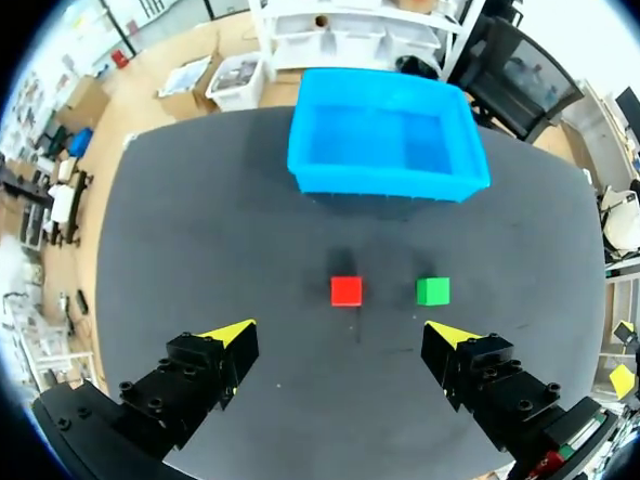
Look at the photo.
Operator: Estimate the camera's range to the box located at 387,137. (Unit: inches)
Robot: Around 11.6 inches.
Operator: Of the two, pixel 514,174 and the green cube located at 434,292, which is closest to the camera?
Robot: The green cube located at 434,292 is closer to the camera.
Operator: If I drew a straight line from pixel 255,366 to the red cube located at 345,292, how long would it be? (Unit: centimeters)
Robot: Around 14.9 centimeters, point to point.
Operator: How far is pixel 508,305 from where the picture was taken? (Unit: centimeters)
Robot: It's about 23.9 centimeters away.
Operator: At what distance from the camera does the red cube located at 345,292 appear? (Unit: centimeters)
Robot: Roughly 23.0 centimeters.
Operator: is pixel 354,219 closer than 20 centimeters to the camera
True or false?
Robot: False.
